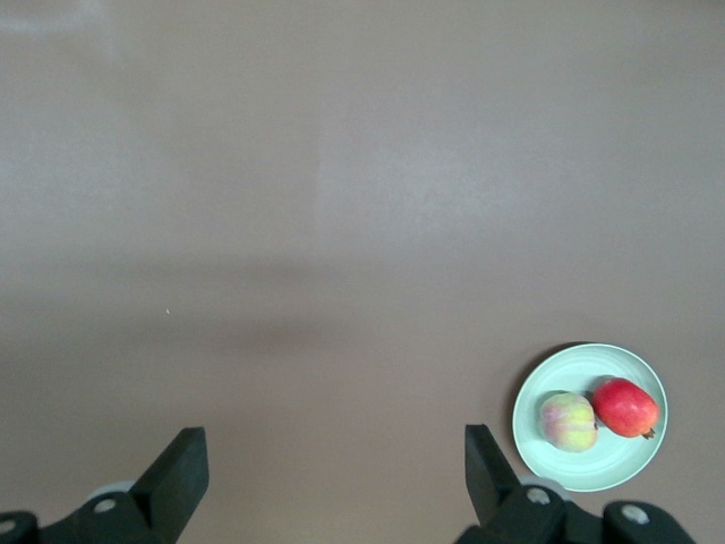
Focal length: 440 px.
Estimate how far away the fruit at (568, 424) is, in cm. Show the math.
Actual span ≈ 7.9 cm
Opposite edges: (568, 392), (568, 451)
Apparent span = 451 - 392 = 59 px
Distance from the camera = focal length * actual span / apparent span = 440 * 7.9 / 59 = 58.9 cm
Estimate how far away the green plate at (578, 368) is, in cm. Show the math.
Actual span ≈ 21.6 cm
Opposite edges: (559, 481), (622, 349)
Apparent span = sqrt((622 - 559)^2 + (481 - 349)^2) = 146 px
Distance from the camera = focal length * actual span / apparent span = 440 * 21.6 / 146 = 65.1 cm
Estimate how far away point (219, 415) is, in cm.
64.2
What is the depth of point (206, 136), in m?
0.595
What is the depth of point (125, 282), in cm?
61.4
